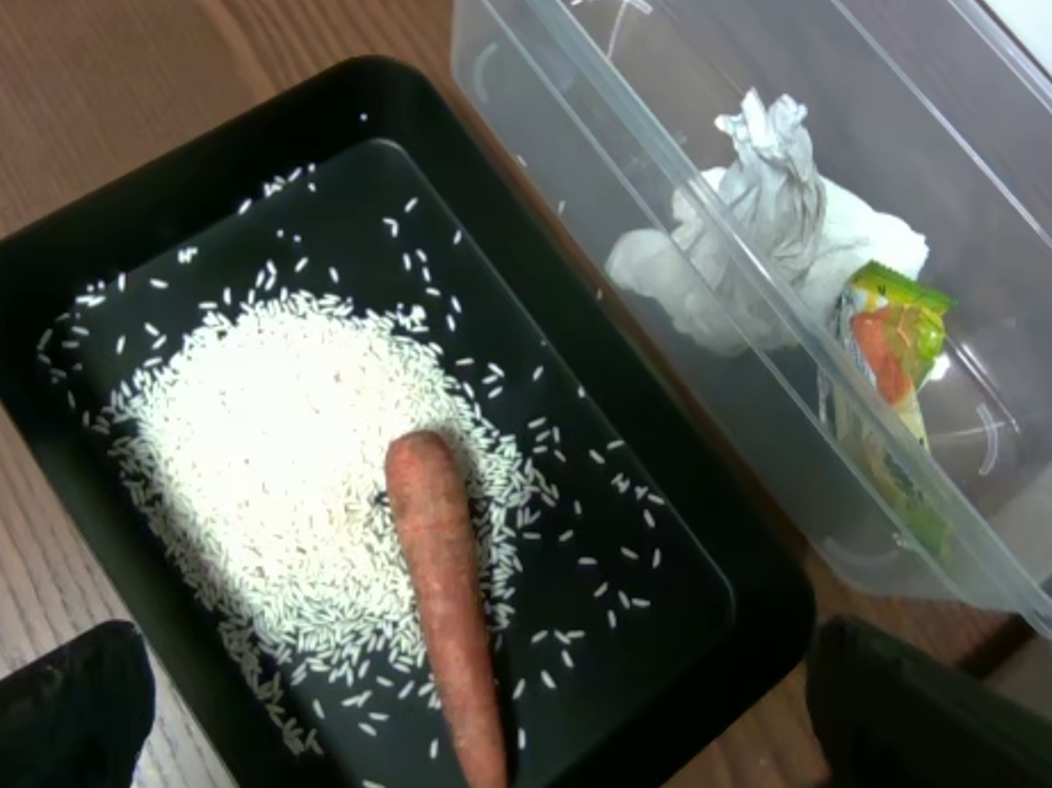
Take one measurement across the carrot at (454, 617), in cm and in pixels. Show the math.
Physical size ~ 2.0 cm
Opposite edges: (423, 625), (481, 612)
Size in pixels = sqrt((481 - 423)**2 + (625 - 612)**2) = 59 px
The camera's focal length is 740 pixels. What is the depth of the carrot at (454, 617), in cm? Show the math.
Depth = focal length * physical size / size in pixels = 740 * 2.0 / 59 = 25.1 cm
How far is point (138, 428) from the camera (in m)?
0.28
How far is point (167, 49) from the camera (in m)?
0.32
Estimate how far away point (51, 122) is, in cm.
30.6
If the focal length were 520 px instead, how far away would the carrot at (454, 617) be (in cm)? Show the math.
Depth = focal length * physical size / size in pixels = 520 * 2.0 / 59 = 17.6 cm
